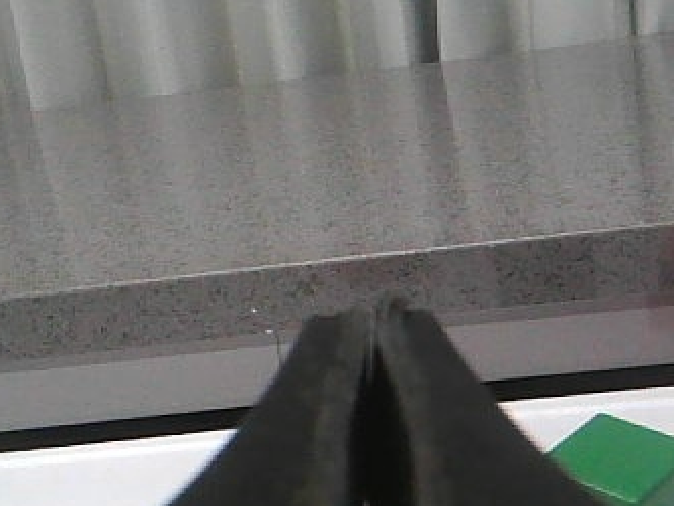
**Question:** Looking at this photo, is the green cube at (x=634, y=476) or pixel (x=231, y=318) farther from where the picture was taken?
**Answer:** pixel (x=231, y=318)

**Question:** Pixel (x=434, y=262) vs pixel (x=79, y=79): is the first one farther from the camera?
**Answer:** no

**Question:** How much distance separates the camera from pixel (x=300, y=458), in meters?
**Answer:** 0.082 meters

